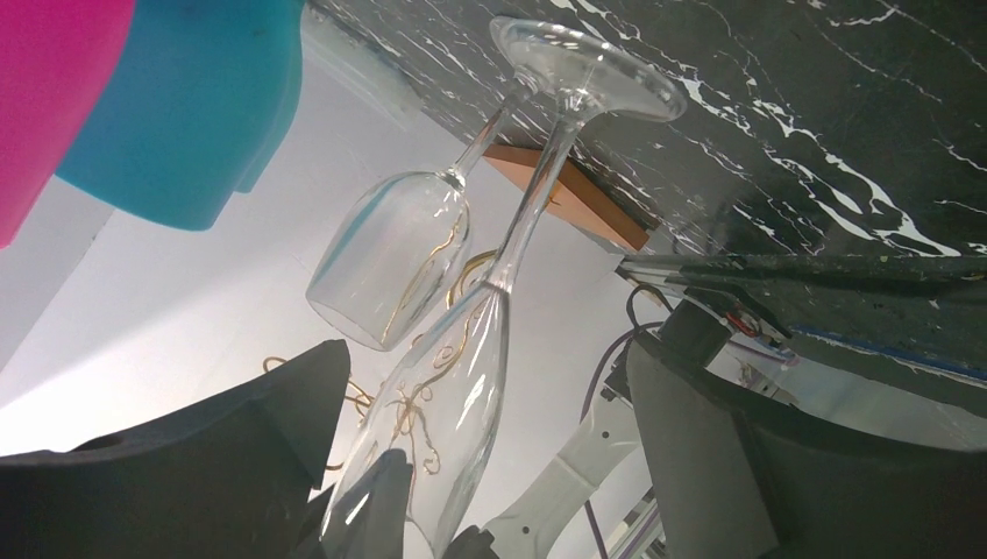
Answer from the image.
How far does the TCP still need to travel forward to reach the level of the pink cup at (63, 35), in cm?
2.4 centimetres
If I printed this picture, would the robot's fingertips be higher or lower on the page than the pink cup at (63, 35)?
Lower
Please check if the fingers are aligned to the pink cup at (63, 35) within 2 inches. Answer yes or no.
No
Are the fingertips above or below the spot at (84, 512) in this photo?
Above
